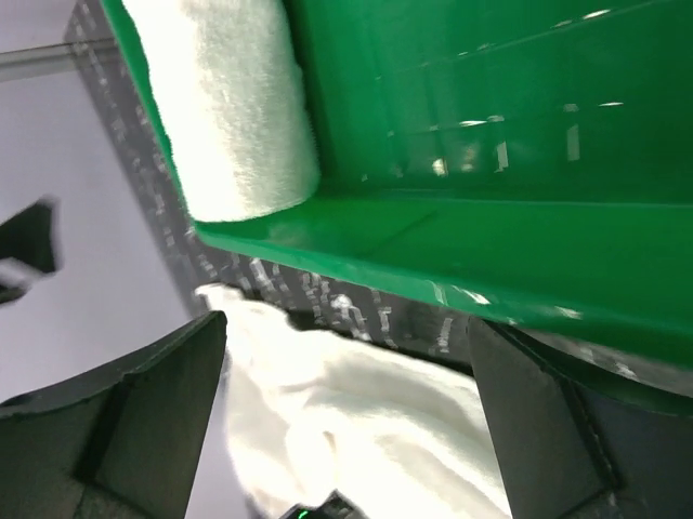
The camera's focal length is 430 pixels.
What's the forward offset of the white terry-cloth towel located at (330, 411) from the fingertips along the tool axis?
[A] 5.1 cm
[B] 3.6 cm
Answer:
[B] 3.6 cm
Am I to the right of the white terry-cloth towel located at (330, 411), meaning I should slide left?
[A] Yes
[B] No
Answer:
[A] Yes
